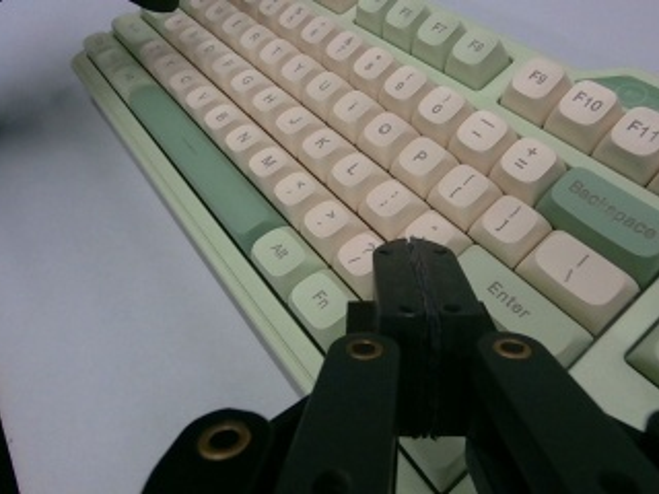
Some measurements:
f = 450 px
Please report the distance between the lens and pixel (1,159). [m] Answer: 0.270 m or so.
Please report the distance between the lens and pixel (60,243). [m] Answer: 0.219 m or so.
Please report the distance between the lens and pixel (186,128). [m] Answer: 0.194 m or so.
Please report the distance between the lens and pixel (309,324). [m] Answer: 0.132 m or so.
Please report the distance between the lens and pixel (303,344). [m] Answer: 0.133 m or so.
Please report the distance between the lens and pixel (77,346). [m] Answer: 0.185 m or so.
